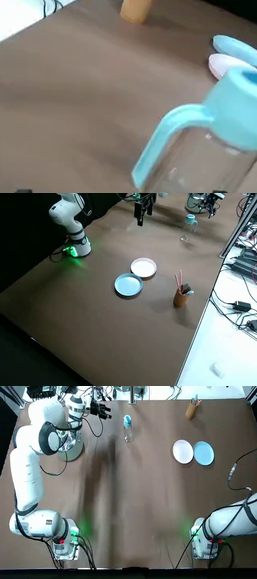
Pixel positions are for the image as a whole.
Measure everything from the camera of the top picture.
| more distant of the point at x=193, y=111 / the point at x=252, y=17 | The point at x=252, y=17. |
| the point at x=72, y=166 depth | 375 mm. |
| closer: the point at x=10, y=85 or the point at x=157, y=18 | The point at x=10, y=85. |
| the point at x=193, y=111 / the point at x=252, y=17 distance | 1283 mm. |
| straight-line distance the point at x=10, y=85 to the point at x=172, y=67 | 368 mm. |
| less depth (the point at x=172, y=67 vs the point at x=256, y=186) | The point at x=256, y=186. |
| line length the point at x=256, y=186 to the point at x=72, y=166 | 281 mm. |
